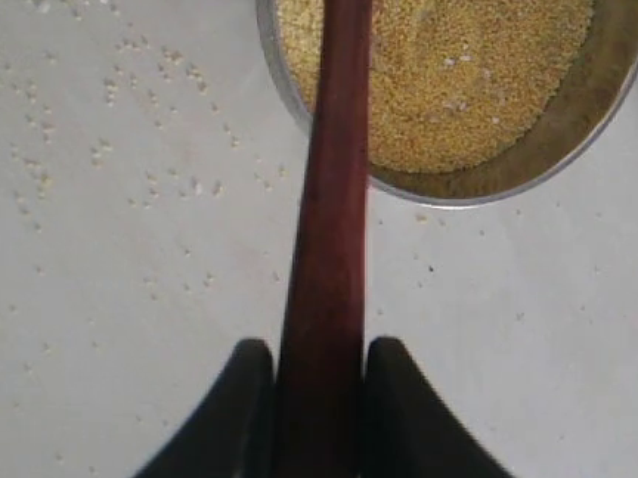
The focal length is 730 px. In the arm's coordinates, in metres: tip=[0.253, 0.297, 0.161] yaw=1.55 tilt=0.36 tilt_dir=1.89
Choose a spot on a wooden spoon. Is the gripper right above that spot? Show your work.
Wooden spoon: pixel (328, 245)
Where the gripper would land: (318, 391)
Gap right in the picture: about -0.001 m
Gap up in the picture: about 0.027 m
Picture right, in the arm's axes = (cos(yaw), sin(yaw)) = (cos(1.55), sin(1.55)) = (0.021, 1.000)
Picture up, in the arm's axes = (-sin(yaw), cos(yaw)) = (-1.000, 0.021)
Move = gap right * picture right + gap up * picture up = -0.001 * (0.021, 1.000) + 0.027 * (-1.000, 0.021) = (-0.027, 0.000) m
Target = tip + move = (0.253, 0.297) + (-0.027, 0.000) = (0.226, 0.297) m
Distance to move = sqrt((-0.027)^2 + 0.000^2) = 0.027 m
Lined up (within 0.02 m)? 0.027 >= 0.02, so no
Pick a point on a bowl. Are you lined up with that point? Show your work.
Bowl: pixel (623, 59)
Where the gripper would land: (318, 391)
Gap right in the picture: about 0.149 m
Gap up in the picture: about 0.049 m
Picture right, in the arm's axes = (cos(yaw), sin(yaw)) = (cos(1.55), sin(1.55)) = (0.021, 1.000)
Picture up, in the arm's axes = (-sin(yaw), cos(yaw)) = (-1.000, 0.021)
Move = gap right * picture right + gap up * picture up = 0.149 * (0.021, 1.000) + 0.049 * (-1.000, 0.021) = (-0.046, 0.150) m
Target = tip + move = (0.253, 0.297) + (-0.046, 0.150) = (0.207, 0.447) m
Distance to move = sqrt((-0.046)^2 + 0.150^2) = 0.157 m
Lined up (within 0.02 m)? 0.157 >= 0.02, so no
